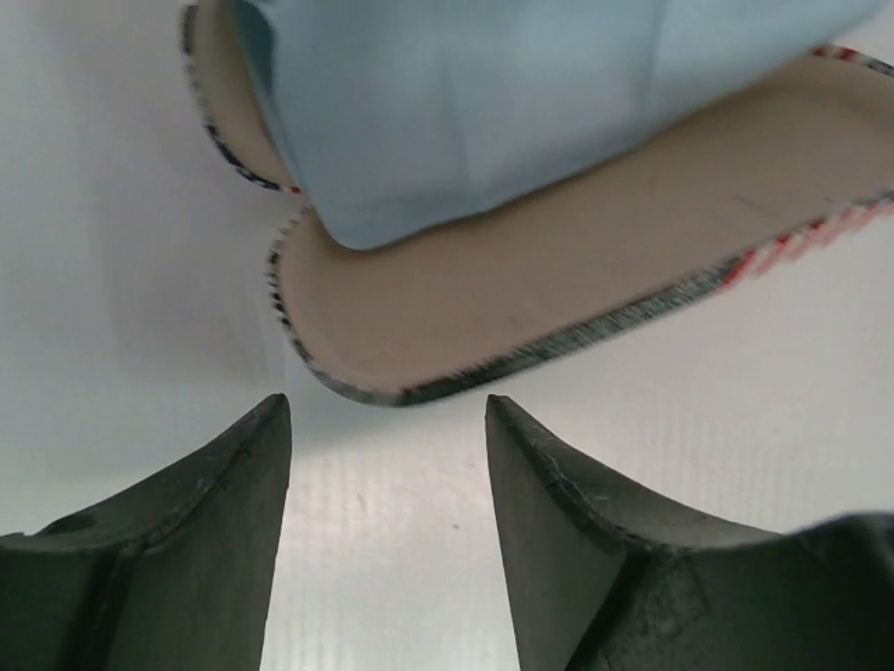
**Is the light blue cloth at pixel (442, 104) less than 0.04 m from the gripper's fingertips? Yes or no?**
No.

